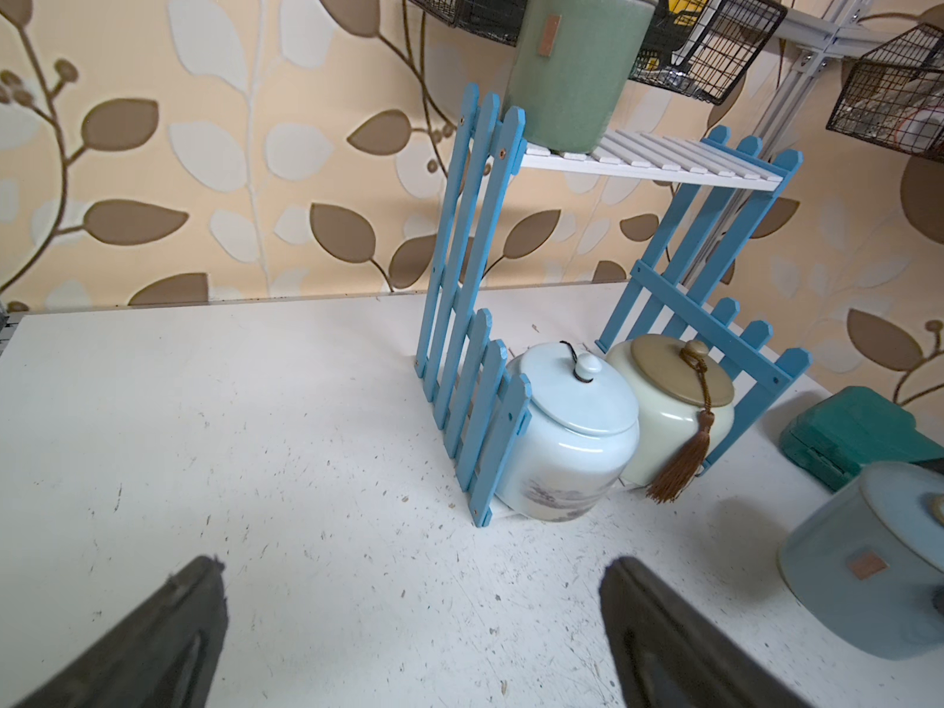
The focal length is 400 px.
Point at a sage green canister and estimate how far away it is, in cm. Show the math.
Position in the image: (581, 38)
Edge pixels: (516, 54), (625, 81)
Size in the image = √((625 − 516)² + (81 − 54)²) = 112 px
True size ≈ 7.3 cm
Distance = focal length × true size ÷ size in the image = 400 × 7.3 ÷ 112 = 26.1 cm
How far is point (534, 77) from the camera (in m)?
0.260
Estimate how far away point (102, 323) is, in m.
0.470
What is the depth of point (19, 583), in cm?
27.5
